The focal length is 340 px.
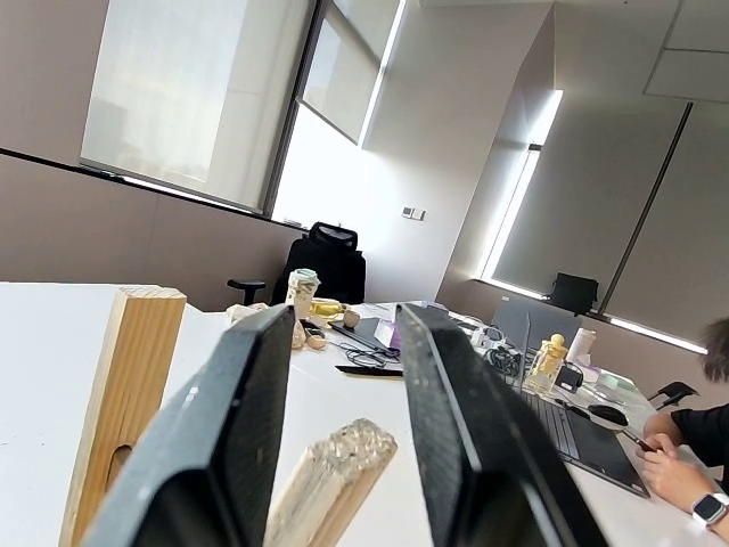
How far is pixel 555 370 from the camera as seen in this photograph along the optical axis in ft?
3.394

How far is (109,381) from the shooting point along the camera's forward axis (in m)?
0.190

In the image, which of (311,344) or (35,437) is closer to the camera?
(35,437)

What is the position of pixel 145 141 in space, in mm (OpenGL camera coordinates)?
(-867, 623, -1429)

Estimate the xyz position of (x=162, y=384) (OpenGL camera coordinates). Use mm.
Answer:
(-119, -56, -213)

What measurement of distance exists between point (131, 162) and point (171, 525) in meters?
1.722

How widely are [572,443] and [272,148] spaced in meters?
1.891

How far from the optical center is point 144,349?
201 millimetres

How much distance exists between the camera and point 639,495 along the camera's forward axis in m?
0.596

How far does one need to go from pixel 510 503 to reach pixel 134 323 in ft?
0.674

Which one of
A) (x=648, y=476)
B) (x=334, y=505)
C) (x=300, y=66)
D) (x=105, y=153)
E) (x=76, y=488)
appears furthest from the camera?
(x=300, y=66)

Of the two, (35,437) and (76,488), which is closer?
(76,488)

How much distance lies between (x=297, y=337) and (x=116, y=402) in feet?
1.867

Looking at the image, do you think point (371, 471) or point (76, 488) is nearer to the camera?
point (371, 471)

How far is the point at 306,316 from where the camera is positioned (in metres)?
0.934

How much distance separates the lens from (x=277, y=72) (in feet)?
5.923

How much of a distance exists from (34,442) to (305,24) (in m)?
2.177

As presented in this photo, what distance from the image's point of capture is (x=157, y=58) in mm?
1363

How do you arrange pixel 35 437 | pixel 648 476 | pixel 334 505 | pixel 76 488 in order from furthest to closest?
pixel 648 476 → pixel 35 437 → pixel 76 488 → pixel 334 505

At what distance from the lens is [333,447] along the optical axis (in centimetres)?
11.5

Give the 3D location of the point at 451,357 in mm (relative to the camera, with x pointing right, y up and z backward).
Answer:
(19, -13, -70)

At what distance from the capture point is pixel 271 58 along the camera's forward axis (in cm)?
175.1

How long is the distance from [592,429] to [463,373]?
1.028 metres
